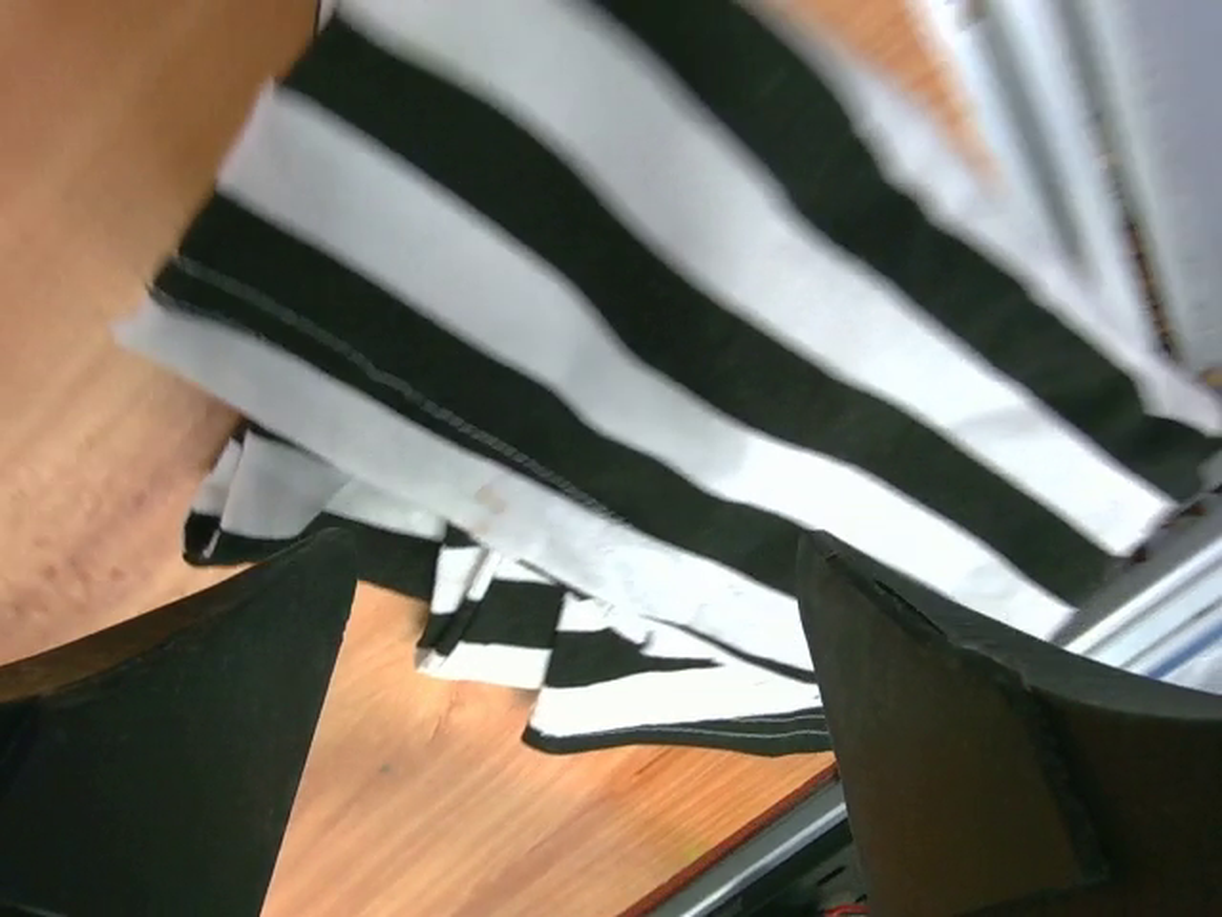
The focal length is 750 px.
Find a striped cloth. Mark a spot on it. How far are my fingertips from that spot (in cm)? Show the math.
Where the fingertips would meet: at (573, 551), depth ≈ 14.9 cm
Striped cloth: at (587, 300), depth ≈ 13.5 cm
Forward = object depth − fingertip depth = 13.5 − 14.9 = -1.4 cm
Right of the fingertips ≈ 0.3 cm
Down from the fingertips ≈ -4.7 cm
Distance = √(forward² + right² + down²) = √((-1.4)² + 0.3² + (-4.7)²) = 4.9 cm
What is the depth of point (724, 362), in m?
0.148
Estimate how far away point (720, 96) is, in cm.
11.9
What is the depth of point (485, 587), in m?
0.176
